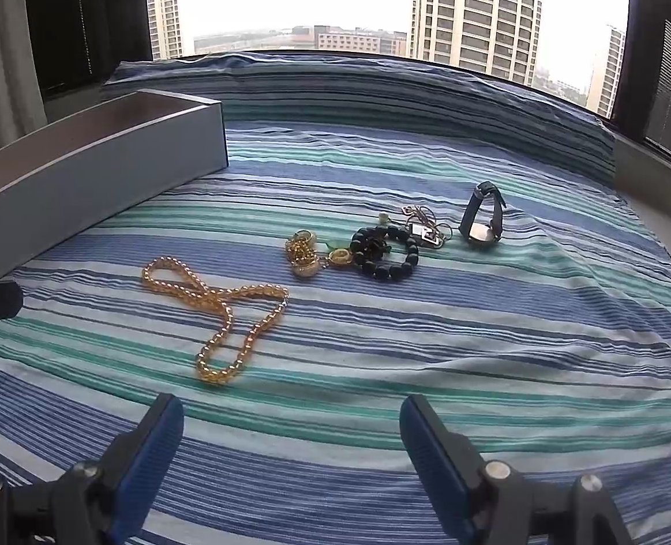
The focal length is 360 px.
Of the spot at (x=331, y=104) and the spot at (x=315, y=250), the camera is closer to the spot at (x=315, y=250).
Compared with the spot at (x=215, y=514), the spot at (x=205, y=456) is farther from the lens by 1 inch.
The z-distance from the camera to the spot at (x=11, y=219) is 11 inches.
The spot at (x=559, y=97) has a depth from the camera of 28 inches.
